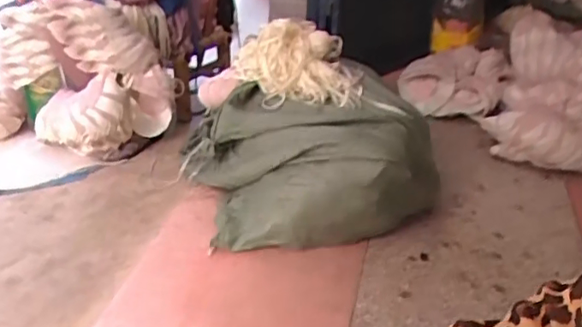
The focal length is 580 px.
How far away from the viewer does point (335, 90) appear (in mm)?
1524

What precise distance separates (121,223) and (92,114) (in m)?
0.35

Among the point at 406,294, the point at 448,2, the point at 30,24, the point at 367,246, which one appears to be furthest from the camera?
the point at 448,2

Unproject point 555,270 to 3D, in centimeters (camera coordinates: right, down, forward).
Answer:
(68.7, 27.6, 151.3)

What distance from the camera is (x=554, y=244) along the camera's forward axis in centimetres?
153.4

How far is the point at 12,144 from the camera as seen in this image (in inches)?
70.58

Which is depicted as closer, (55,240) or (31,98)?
(55,240)

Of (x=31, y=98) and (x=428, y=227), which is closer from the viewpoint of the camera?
(x=428, y=227)

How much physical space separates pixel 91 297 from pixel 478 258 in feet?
2.96

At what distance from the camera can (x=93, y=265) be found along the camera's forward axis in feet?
4.40

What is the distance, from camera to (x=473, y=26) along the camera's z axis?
2477 millimetres

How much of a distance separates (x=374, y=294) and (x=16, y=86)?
4.251ft

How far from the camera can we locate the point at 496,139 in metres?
1.85

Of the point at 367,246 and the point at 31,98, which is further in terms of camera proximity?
the point at 31,98

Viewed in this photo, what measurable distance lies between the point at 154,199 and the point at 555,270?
3.530 feet

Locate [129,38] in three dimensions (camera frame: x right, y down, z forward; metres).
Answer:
(-0.429, -0.331, 1.553)

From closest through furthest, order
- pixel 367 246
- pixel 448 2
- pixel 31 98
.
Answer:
pixel 367 246 < pixel 31 98 < pixel 448 2

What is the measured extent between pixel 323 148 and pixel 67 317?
66.5 centimetres

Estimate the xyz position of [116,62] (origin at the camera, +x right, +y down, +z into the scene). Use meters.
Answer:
(-0.468, -0.272, 1.567)

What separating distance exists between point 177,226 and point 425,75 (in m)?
1.20

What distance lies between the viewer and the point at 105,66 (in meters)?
1.61

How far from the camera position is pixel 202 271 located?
4.403ft

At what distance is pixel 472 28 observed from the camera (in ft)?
8.11
